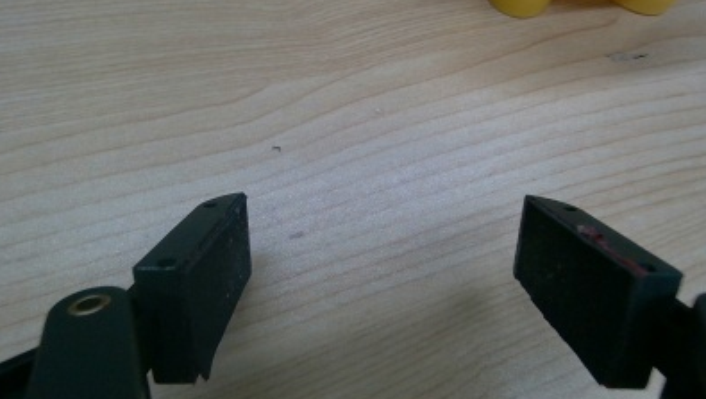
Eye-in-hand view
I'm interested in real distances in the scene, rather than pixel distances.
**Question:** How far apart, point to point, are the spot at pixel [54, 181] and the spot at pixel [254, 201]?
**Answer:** about 0.059 m

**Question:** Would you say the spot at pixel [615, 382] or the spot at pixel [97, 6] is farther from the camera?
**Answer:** the spot at pixel [97, 6]

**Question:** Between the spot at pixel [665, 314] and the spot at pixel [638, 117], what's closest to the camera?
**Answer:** the spot at pixel [665, 314]

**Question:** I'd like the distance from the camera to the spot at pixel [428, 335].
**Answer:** about 0.106 m

